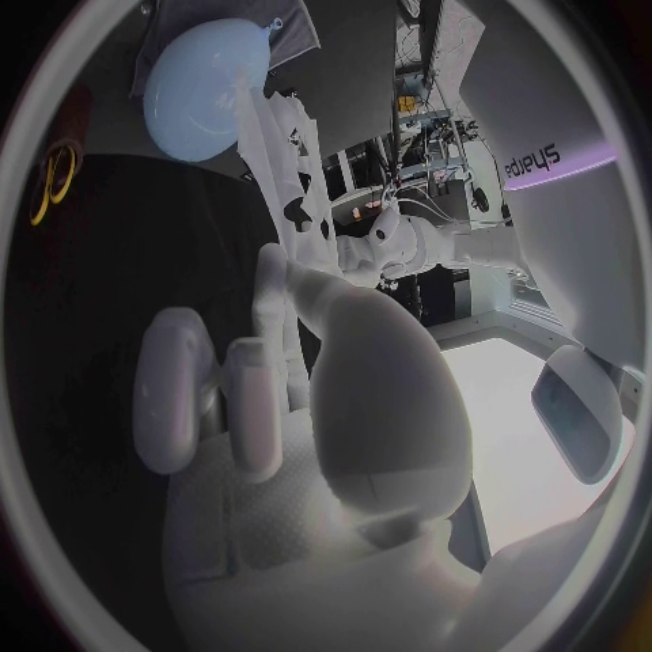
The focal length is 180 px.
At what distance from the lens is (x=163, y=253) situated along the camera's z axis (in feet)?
1.686

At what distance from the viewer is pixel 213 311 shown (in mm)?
741

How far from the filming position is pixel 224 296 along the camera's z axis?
81.7 cm

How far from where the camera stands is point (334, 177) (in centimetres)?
232.9

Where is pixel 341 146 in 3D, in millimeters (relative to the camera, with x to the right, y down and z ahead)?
(82, -562, 584)

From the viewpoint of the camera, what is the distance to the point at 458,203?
102.4 cm

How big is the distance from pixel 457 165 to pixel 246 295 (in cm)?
158.2

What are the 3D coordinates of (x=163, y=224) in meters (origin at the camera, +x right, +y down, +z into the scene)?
(-0.609, -0.313, 0.512)

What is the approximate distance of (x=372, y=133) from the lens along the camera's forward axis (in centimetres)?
53.4

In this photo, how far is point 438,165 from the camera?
3.093 ft

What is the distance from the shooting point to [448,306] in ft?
7.979

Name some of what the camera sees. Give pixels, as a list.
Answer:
- scissors [55,184]
